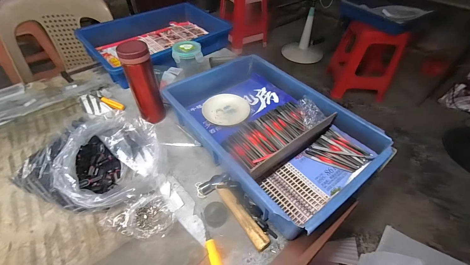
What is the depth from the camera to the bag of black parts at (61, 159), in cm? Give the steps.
Opposite edges: (11, 181), (154, 126)
Actual span across the line of sight ≈ 29.6 cm
Apparent span = √((154 - 11)² + (181 - 126)²) = 153 px
Focal length ≈ 230 px
Depth = focal length × actual span / apparent span = 230 × 29.6 / 153 = 44.5 cm
